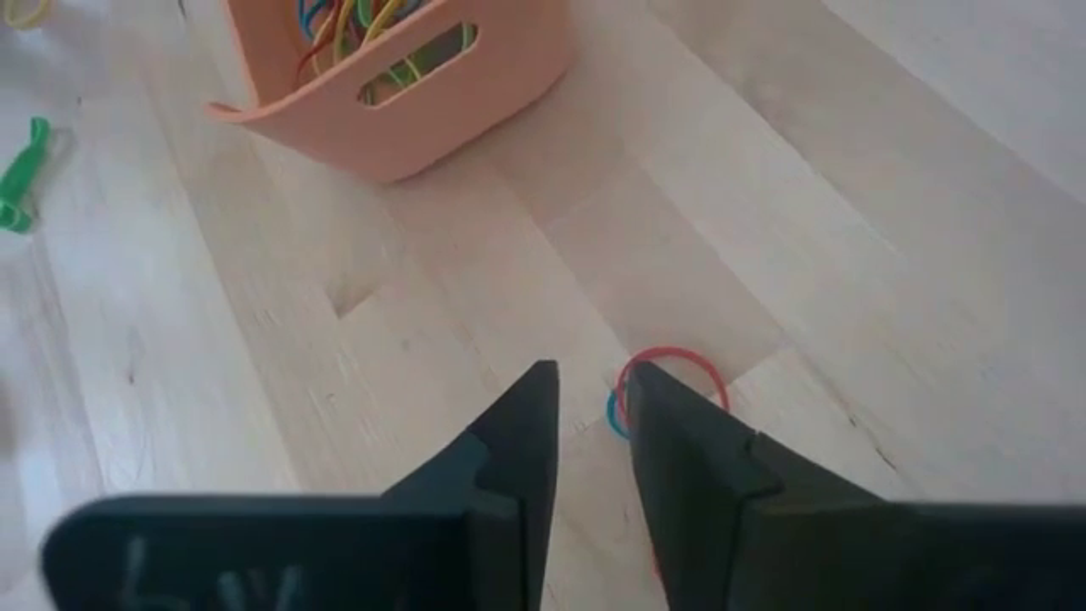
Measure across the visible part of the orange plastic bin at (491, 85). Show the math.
Actual size ≈ 11.7 cm
Opposite edges: (250, 91), (543, 91)
Apparent size = 543 − 250 = 293 px
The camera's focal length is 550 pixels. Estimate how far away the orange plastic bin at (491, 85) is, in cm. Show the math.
Distance = focal length × actual size / apparent size = 550 × 11.7 / 293 = 22.0 cm
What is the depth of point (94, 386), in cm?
27.3
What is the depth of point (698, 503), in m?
0.073
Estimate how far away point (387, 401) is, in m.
0.222
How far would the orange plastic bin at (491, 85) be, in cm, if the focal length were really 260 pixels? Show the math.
Distance = focal length × actual size / apparent size = 260 × 11.7 / 293 = 10.4 cm
